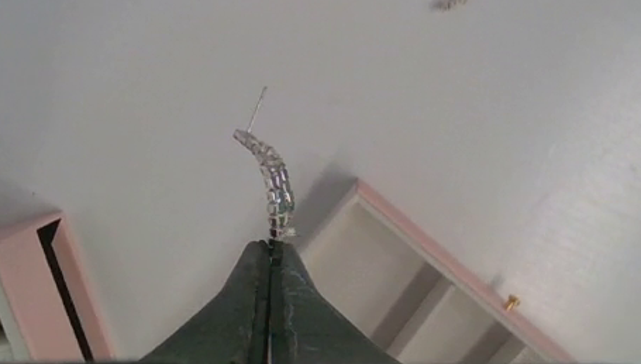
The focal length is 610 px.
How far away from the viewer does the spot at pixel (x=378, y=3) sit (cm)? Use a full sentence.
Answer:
The spot at pixel (x=378, y=3) is at a depth of 33.8 cm.
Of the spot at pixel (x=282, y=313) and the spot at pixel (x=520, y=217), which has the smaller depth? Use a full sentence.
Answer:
Measured from the camera, the closer of the spot at pixel (x=282, y=313) and the spot at pixel (x=520, y=217) is the spot at pixel (x=282, y=313).
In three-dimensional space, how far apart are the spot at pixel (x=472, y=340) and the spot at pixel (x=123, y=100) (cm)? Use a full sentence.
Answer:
The vector from the spot at pixel (x=472, y=340) to the spot at pixel (x=123, y=100) has a length of 25.2 cm.
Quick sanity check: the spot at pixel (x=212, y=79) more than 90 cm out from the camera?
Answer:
No
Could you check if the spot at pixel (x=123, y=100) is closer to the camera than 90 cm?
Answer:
Yes
